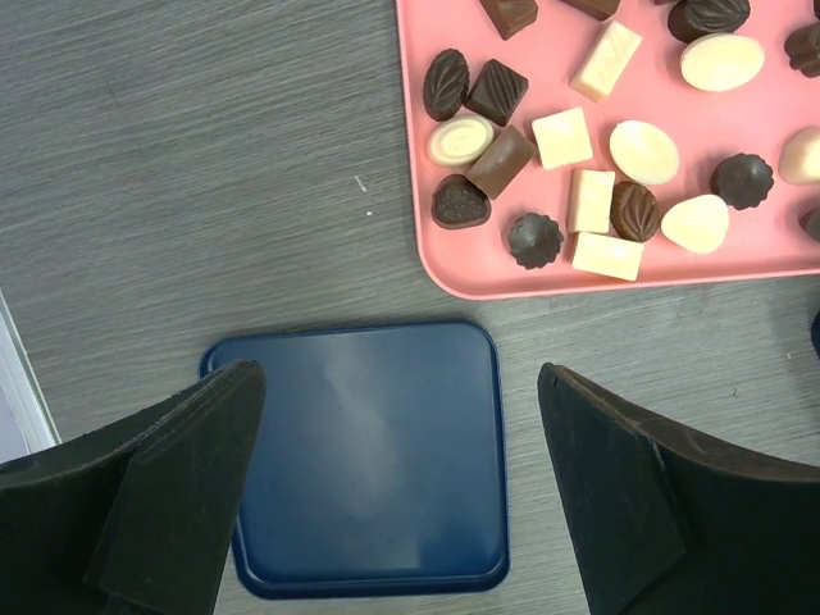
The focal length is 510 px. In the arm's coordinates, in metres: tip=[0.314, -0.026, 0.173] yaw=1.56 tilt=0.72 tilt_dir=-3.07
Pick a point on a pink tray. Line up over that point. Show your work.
Pink tray: pixel (752, 118)
Where the gripper would land: (420, 300)
Gap right in the picture: about 0.181 m
Gap up in the picture: about 0.103 m
Picture right, in the arm's axes = (cos(yaw), sin(yaw)) = (cos(1.56), sin(1.56)) = (0.011, 1.000)
Picture up, in the arm's axes = (-sin(yaw), cos(yaw)) = (-1.000, 0.011)
Move = gap right * picture right + gap up * picture up = 0.181 * (0.011, 1.000) + 0.103 * (-1.000, 0.011) = (-0.101, 0.182) m
Target = tip + move = (0.314, -0.026) + (-0.101, 0.182) = (0.213, 0.156) m
Length of the move = sqrt((-0.101)^2 + 0.182^2) = 0.208 m
Already lined up (within 0.02 m)? 0.208 >= 0.02, so no
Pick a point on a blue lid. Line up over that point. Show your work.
Blue lid: pixel (377, 483)
Where the gripper would land: (420, 300)
Gap right in the picture: about -0.028 m
Gap up in the picture: about -0.122 m
Picture right, in the arm's axes = (cos(yaw), sin(yaw)) = (cos(1.56), sin(1.56)) = (0.011, 1.000)
Picture up, in the arm's axes = (-sin(yaw), cos(yaw)) = (-1.000, 0.011)
Move = gap right * picture right + gap up * picture up = -0.028 * (0.011, 1.000) + (-0.122) * (-1.000, 0.011) = (0.122, -0.029) m
Target = tip + move = (0.314, -0.026) + (0.122, -0.029) = (0.436, -0.055) m
Length of the move = sqrt(0.122^2 + (-0.029)^2) = 0.125 m
Already lined up (within 0.02 m)? 0.125 >= 0.02, so no
